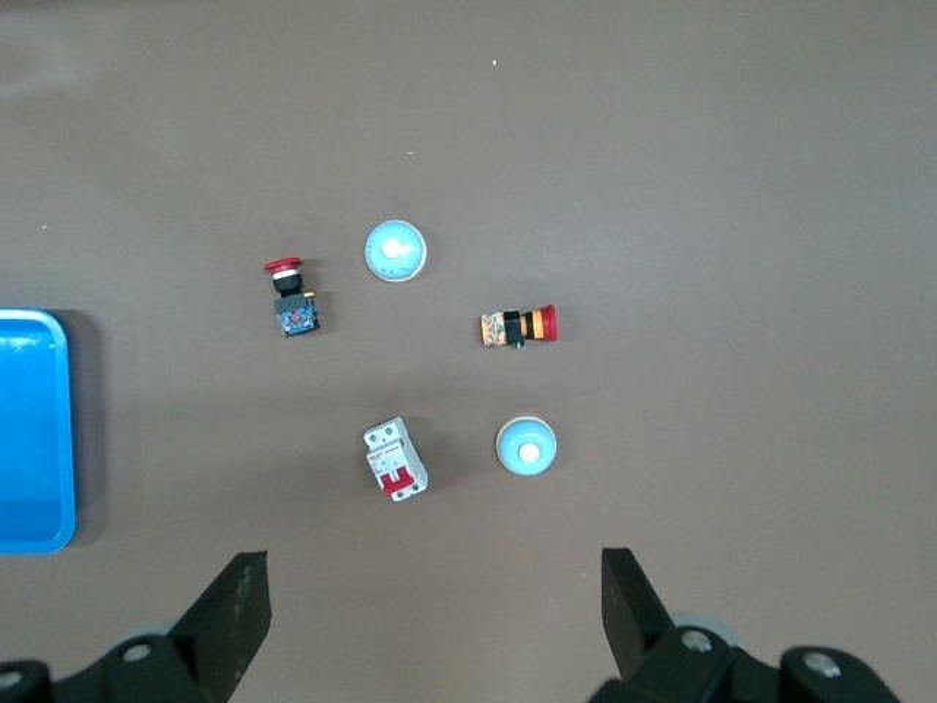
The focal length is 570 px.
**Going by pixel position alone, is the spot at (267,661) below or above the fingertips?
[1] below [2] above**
1

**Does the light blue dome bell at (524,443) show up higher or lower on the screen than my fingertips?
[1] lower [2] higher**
2

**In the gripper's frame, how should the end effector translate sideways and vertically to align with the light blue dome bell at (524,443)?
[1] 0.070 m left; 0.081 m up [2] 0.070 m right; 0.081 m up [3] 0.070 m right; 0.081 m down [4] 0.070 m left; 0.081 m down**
3

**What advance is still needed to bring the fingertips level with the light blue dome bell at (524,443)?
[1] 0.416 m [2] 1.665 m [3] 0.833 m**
1

